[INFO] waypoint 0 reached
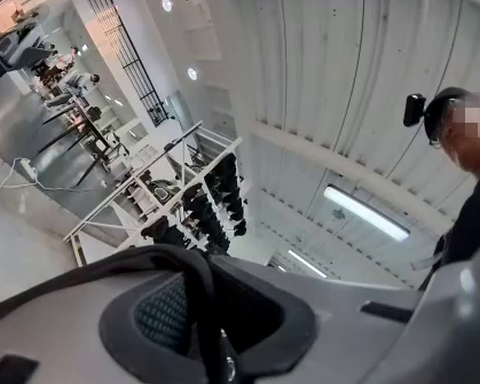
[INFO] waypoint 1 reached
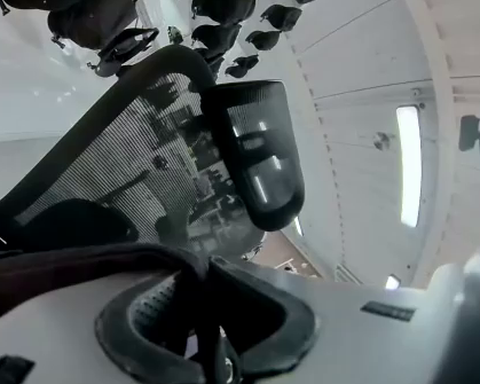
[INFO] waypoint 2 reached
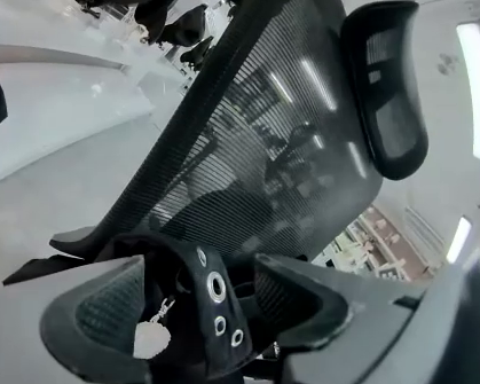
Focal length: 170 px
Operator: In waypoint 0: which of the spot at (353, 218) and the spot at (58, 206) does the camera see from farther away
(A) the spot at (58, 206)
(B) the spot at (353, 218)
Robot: B
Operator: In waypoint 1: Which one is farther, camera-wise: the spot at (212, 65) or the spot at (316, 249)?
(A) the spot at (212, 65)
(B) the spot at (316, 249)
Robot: B
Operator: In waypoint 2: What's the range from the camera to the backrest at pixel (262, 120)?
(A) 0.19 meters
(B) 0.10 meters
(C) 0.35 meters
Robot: A
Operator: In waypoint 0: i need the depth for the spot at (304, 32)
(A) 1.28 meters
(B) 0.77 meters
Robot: A
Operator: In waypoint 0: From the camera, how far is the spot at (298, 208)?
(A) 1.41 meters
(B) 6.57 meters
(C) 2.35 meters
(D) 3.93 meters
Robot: D
